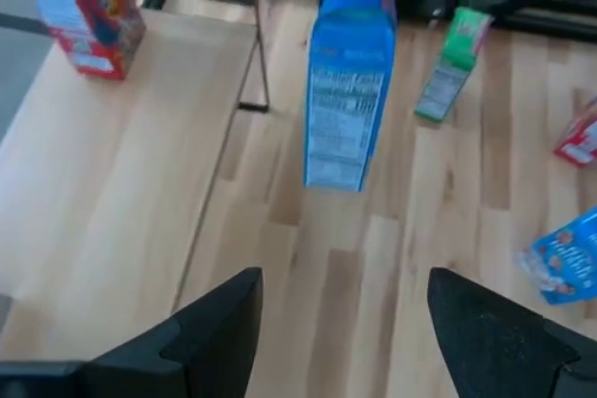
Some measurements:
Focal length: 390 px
Q: Choose one: which is closer to the gripper's fingertips, the red cereal box at pixel [95, 25] or the blue box at pixel [354, 29]?
A) the red cereal box B) the blue box
A: B
Q: Would you say the gripper sits to the left of the green cereal box at pixel [454, 64]?
A) Yes B) No
A: A
Q: In this wrist-camera image, is the blue box at pixel [354, 29] closer to the camera than the green cereal box at pixel [454, 64] or farther from it?
A) farther B) closer
A: B
